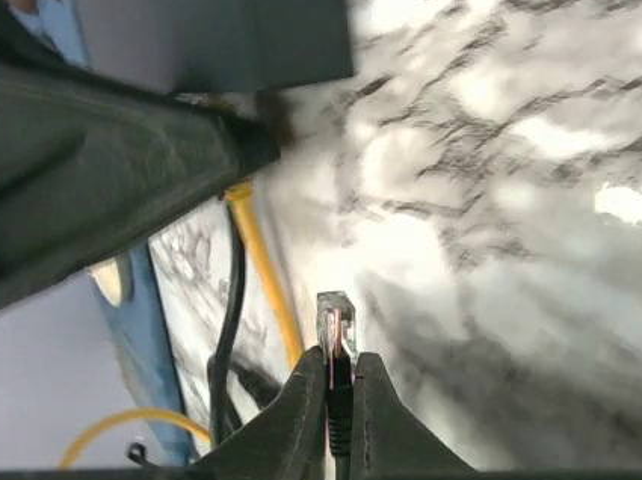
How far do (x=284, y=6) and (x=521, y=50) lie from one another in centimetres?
5.2

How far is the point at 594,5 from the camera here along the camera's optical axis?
0.083 m

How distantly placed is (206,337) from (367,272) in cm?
19.3

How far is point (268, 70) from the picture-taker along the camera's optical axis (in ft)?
0.413

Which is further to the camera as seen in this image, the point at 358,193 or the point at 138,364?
the point at 138,364

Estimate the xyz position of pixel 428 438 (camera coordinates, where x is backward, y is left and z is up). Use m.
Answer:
(-0.086, -0.016, -0.030)

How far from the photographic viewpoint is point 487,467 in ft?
0.441

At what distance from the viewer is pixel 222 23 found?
0.131 meters

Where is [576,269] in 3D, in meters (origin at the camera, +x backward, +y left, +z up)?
(-0.097, -0.043, -0.005)

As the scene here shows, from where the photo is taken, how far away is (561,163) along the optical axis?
0.311ft

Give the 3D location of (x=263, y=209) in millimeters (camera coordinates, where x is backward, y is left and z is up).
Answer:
(-208, 19, 10)

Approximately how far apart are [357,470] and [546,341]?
51 mm

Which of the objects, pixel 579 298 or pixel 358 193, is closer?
pixel 579 298

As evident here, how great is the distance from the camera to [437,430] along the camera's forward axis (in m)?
0.149

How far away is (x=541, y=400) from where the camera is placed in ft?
0.369

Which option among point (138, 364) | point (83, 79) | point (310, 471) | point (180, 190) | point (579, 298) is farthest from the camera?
point (138, 364)

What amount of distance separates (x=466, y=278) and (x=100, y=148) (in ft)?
0.298

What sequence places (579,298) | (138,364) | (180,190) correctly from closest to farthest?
(579,298) → (180,190) → (138,364)

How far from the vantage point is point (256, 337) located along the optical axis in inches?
10.07

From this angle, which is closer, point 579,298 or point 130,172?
point 579,298

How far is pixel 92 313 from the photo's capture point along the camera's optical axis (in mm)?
698

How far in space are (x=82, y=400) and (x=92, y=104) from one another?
0.663 metres
